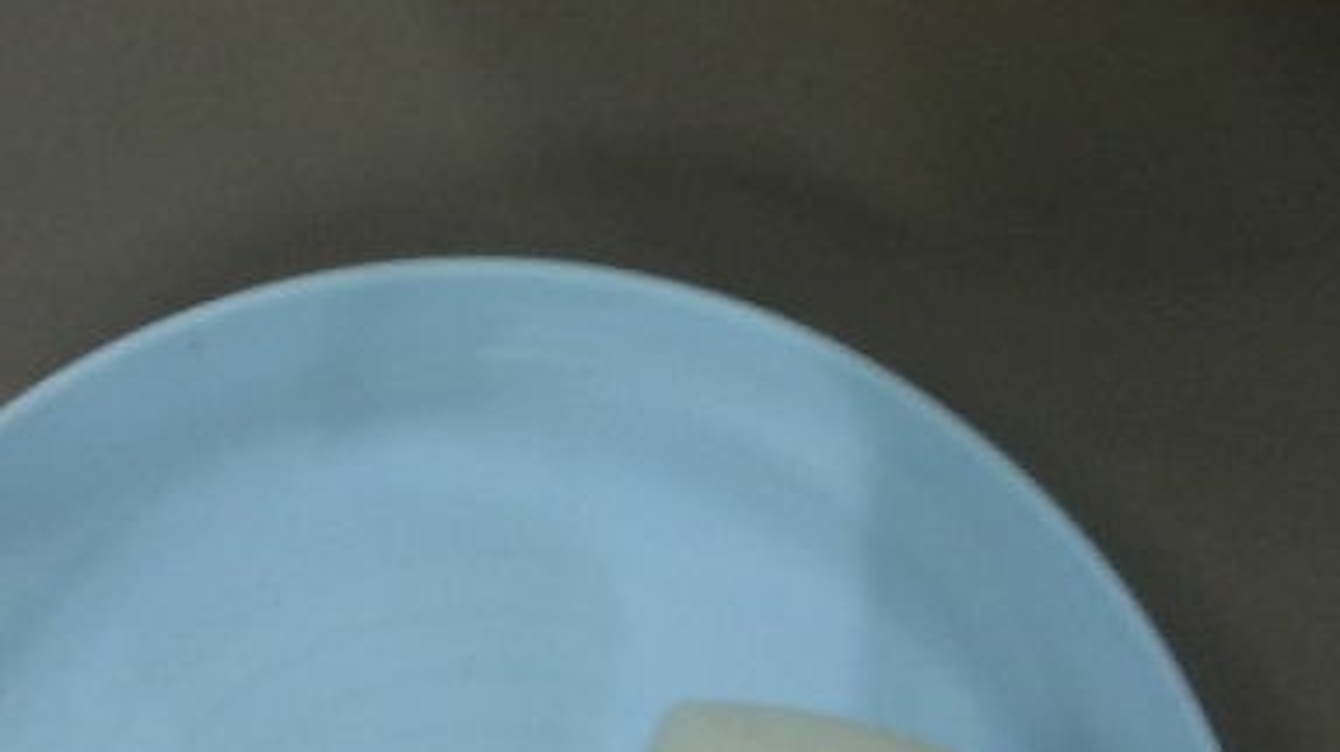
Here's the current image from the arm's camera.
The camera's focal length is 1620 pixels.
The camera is 8 inches above the tabletop.
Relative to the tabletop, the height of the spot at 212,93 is 0 inches.
